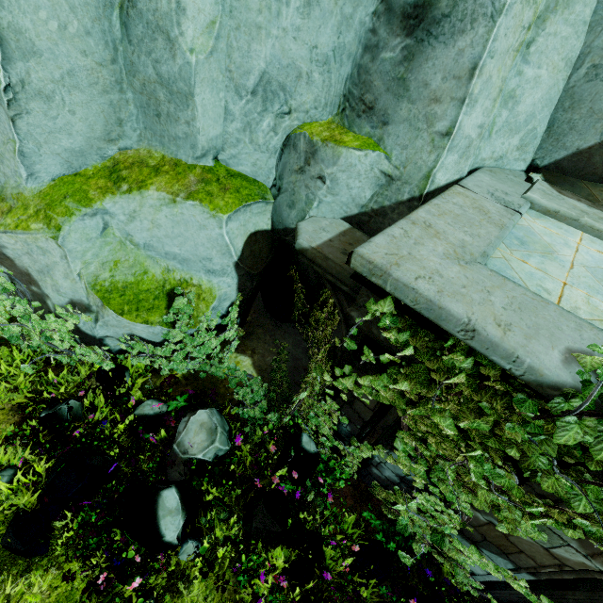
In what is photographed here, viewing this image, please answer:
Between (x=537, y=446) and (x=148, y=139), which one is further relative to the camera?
(x=148, y=139)

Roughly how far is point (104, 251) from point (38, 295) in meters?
1.39

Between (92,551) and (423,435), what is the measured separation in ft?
12.9

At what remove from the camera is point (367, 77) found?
3.78 metres

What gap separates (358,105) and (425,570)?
646cm

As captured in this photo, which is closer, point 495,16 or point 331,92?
point 495,16

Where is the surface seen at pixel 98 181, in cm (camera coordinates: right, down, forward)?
(-282, -167, 419)

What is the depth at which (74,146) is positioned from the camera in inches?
158

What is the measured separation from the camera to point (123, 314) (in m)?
4.34

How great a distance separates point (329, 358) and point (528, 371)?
8.83 feet

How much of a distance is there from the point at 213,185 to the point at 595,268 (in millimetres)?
4608

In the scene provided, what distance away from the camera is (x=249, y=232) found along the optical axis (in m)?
4.92

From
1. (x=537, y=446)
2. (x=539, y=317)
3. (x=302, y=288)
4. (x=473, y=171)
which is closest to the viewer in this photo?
(x=537, y=446)

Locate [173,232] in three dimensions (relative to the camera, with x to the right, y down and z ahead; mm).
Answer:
(-1867, -1013, 4410)

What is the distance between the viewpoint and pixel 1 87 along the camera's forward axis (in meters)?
3.23

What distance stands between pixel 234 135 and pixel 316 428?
16.2 feet

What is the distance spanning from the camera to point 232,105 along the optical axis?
161 inches

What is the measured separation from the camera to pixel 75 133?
3.91 m

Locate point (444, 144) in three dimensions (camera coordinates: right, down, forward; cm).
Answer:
(170, -187, 360)

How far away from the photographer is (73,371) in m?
4.81

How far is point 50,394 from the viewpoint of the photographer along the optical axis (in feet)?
14.2

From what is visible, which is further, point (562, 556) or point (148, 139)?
point (148, 139)

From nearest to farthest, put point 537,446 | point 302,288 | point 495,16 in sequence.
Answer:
point 537,446
point 495,16
point 302,288
